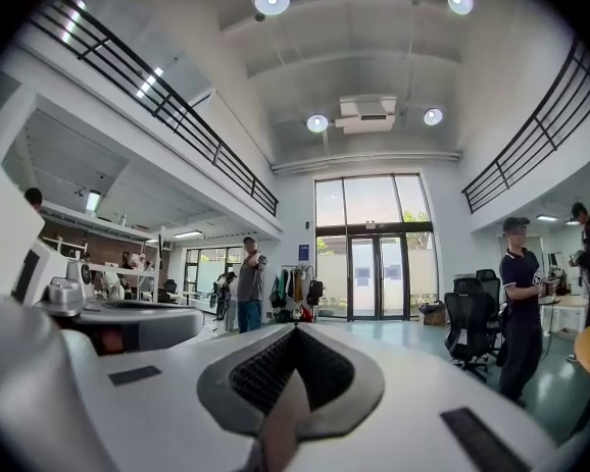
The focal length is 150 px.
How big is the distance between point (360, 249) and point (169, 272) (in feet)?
25.524

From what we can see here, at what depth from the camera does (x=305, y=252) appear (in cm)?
426.1

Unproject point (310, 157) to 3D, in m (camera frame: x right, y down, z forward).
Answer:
(0.523, -2.627, 4.845)

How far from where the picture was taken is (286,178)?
512.4 cm

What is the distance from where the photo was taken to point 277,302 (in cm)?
382.9

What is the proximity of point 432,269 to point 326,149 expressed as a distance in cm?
464.7

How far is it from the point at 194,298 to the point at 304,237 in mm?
5031

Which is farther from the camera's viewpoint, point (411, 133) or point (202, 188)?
point (411, 133)

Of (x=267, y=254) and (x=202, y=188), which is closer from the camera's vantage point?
(x=202, y=188)

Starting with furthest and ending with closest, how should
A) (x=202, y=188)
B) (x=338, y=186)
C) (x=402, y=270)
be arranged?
(x=338, y=186), (x=402, y=270), (x=202, y=188)

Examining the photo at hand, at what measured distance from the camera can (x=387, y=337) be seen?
238.8 centimetres

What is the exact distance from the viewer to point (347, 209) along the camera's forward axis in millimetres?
4523

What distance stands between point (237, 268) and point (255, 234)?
46.99 inches

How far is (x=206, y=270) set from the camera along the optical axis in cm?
543.9

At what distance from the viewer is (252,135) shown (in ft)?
12.442

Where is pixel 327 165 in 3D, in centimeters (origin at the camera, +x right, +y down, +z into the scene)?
(99.1, -219.6, 452.7)

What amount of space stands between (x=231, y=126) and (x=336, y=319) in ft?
18.514

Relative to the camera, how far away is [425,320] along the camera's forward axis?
2.727 meters

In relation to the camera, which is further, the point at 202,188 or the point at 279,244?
the point at 279,244

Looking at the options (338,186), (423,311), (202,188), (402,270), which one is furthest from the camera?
(338,186)

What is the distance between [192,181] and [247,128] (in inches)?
105.51

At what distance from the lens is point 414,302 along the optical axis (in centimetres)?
328.5

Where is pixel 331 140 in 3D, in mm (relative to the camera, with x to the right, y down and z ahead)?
(1194, -3212, 4646)
